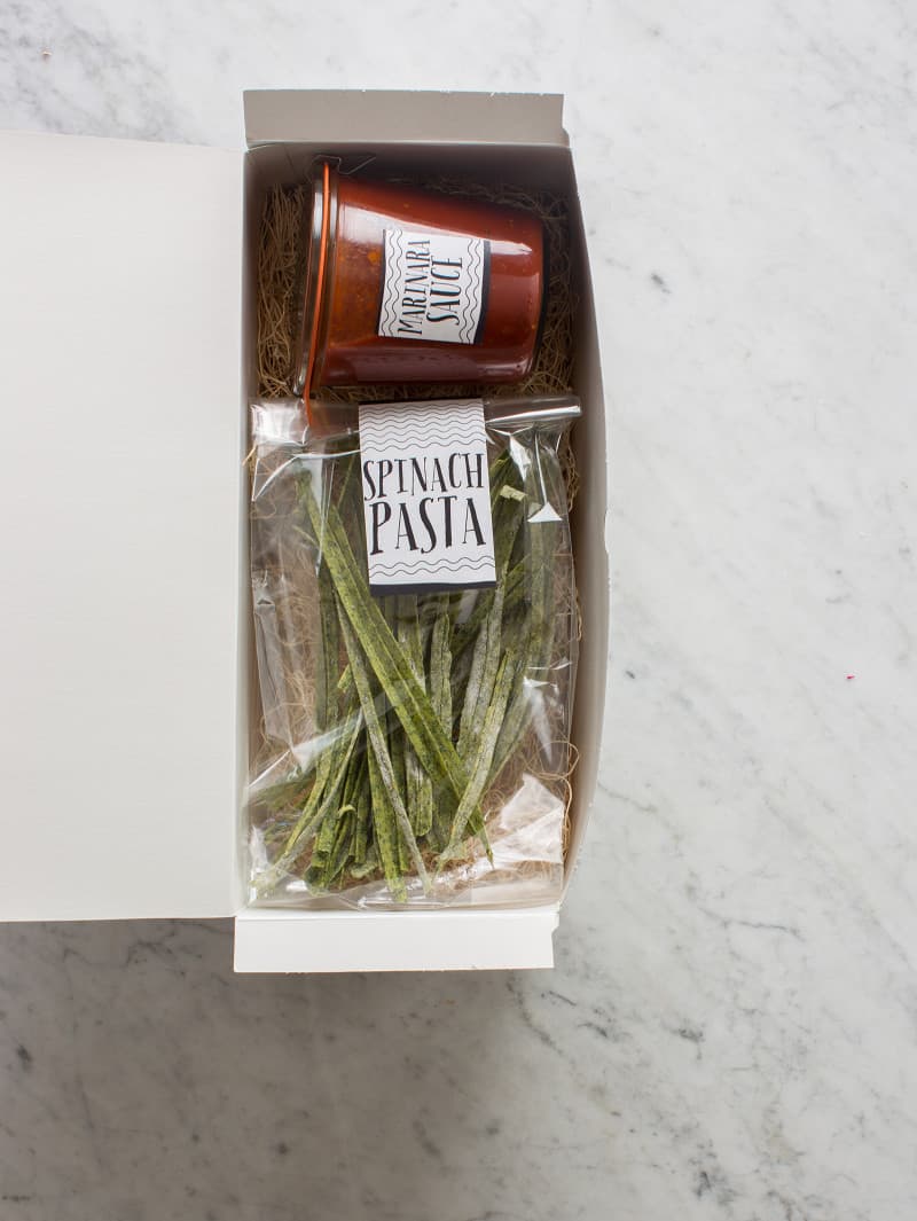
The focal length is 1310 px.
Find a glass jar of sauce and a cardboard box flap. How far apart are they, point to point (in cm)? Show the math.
Glass jar of sauce: pixel (415, 287), depth ≈ 56.8 cm
Cardboard box flap: pixel (394, 940), depth ≈ 54.2 cm
Gap across the image ≈ 27.7 cm
Depth gap = 56.8 - 54.2 = 2.6 cm
Straight-line distance = √(gap across the image² + depth gap²) = √(27.7² + 2.6²) = 27.8 cm
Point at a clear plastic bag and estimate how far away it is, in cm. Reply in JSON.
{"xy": [409, 683], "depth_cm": 59.6}
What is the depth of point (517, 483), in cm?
61.2
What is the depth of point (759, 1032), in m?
0.686
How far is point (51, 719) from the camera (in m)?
0.545
